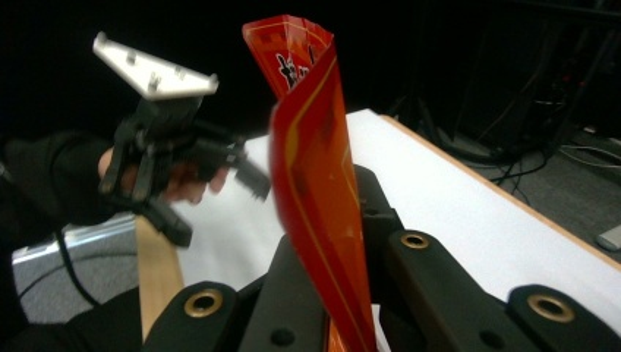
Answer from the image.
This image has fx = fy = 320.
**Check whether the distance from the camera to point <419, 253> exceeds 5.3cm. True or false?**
True.

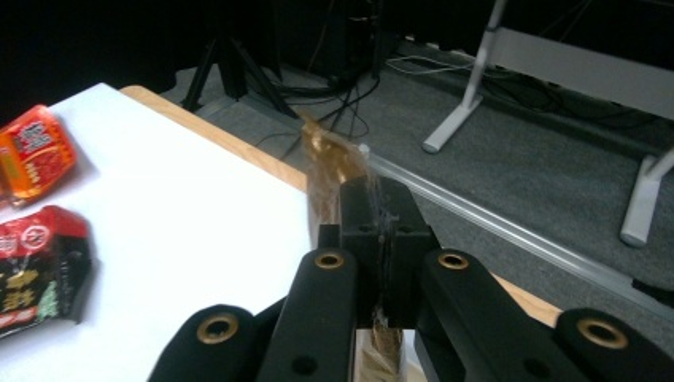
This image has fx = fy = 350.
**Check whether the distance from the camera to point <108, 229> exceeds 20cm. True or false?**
True.

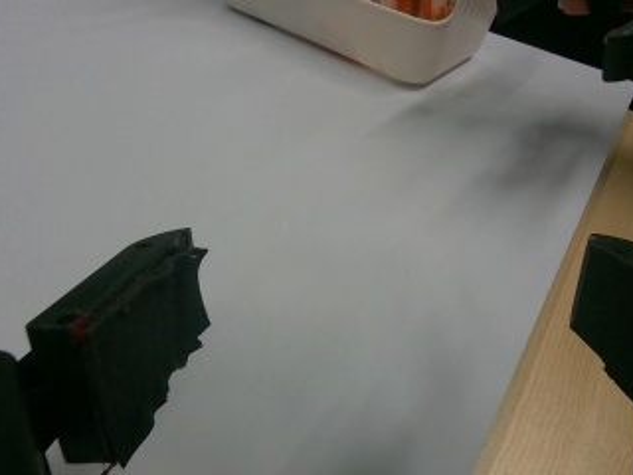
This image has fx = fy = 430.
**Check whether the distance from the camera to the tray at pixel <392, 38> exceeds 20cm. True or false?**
True.

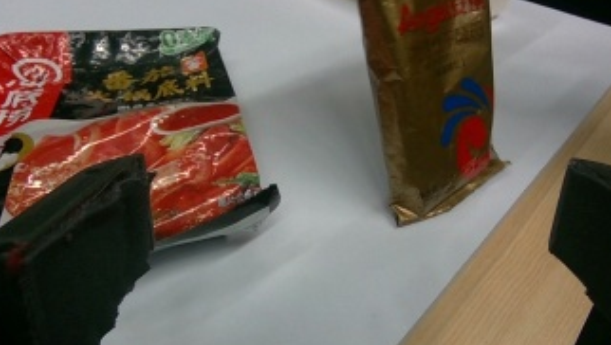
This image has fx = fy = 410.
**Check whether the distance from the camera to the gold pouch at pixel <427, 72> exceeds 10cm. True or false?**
True.

